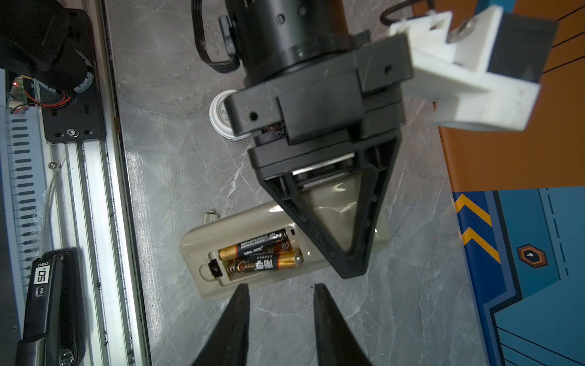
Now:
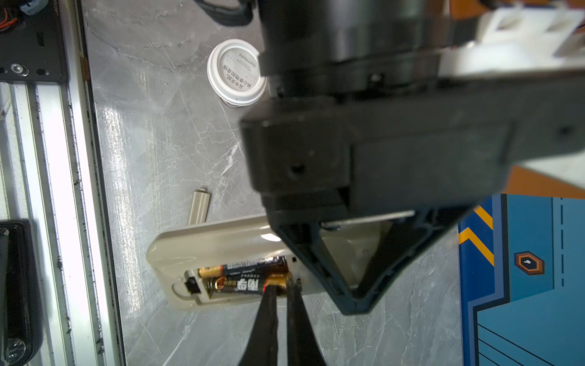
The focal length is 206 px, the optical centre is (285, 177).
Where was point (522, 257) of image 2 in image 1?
[525, 251]
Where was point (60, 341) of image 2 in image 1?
[99, 352]
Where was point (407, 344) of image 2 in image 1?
[422, 351]
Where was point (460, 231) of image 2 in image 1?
[462, 231]
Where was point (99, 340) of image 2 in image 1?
[130, 352]
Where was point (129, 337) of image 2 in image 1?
[155, 347]
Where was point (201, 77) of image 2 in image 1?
[206, 119]
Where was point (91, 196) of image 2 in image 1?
[122, 225]
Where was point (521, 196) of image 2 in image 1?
[511, 191]
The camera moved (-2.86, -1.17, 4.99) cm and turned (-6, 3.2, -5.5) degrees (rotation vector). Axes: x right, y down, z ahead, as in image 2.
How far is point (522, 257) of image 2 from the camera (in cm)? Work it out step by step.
Same point in image 1: (525, 251)
Lens distortion: small
With the camera's turn undone = (525, 251) rotated by (6, -3.2, 5.5) degrees = (486, 244)
Disparity in x = 486 - 522 = -36 px
Pixels from centre = 486 - 285 = 201 px
Depth = (focal length * move right - pixels from centre * move ahead) / disparity = (206 * (-2.86) - 201 * 4.99) / (-36) = (-589.16 - 1002.99) / (-36) = -1592.15 / (-36) = 44.2 cm
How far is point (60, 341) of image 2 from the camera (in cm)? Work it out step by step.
Same point in image 1: (99, 352)
Lens distortion: small, but non-square pixels can throw off triangulation
Estimated depth ≈ 25.6 cm
